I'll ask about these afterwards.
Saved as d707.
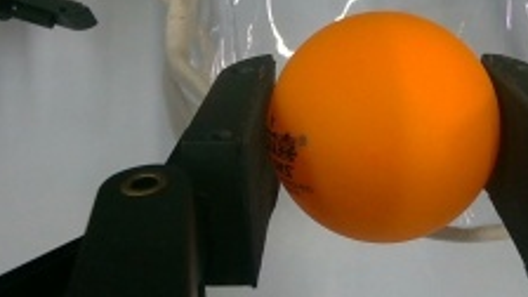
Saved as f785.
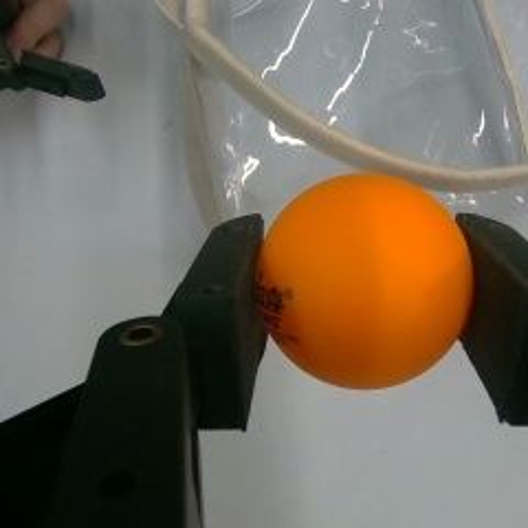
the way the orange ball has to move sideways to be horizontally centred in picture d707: left.
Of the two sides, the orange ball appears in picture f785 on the right.
